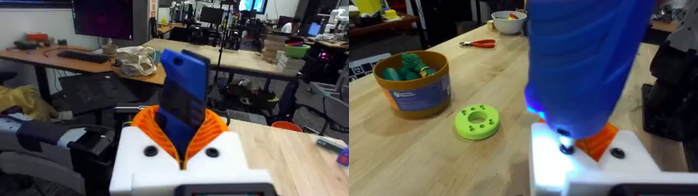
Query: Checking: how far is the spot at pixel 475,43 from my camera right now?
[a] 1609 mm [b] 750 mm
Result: b
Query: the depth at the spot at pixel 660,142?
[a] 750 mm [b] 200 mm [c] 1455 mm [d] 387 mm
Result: d
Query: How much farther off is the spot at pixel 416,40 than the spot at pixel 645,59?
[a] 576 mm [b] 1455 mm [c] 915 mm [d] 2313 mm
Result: d
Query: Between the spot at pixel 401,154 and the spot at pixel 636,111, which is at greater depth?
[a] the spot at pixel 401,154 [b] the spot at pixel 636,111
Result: b
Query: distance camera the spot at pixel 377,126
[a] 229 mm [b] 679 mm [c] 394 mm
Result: c
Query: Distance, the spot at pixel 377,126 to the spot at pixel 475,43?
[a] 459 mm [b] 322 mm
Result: a
